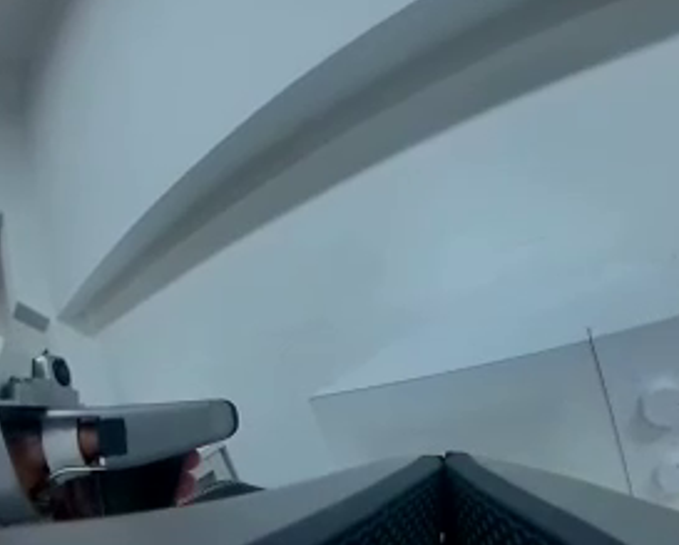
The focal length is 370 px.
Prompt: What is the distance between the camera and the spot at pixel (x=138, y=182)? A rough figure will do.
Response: around 113 cm

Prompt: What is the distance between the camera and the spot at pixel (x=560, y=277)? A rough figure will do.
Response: around 56 cm

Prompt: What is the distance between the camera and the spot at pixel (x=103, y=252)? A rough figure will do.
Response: around 139 cm

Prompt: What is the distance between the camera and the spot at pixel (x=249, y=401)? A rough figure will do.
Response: around 119 cm

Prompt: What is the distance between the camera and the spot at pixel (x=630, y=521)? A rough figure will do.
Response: around 5 cm

